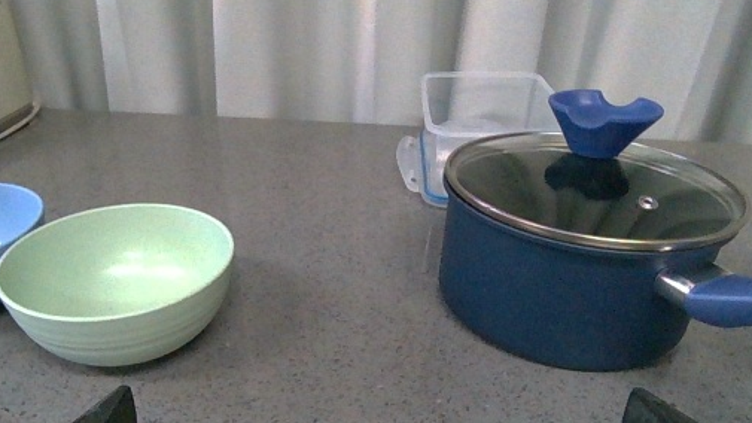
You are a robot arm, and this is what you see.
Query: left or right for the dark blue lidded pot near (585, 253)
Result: right
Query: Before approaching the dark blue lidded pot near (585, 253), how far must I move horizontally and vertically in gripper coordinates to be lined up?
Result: right: 12.9 centimetres, then down: 7.6 centimetres
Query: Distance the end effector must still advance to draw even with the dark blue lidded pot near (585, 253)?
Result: 19.3 centimetres
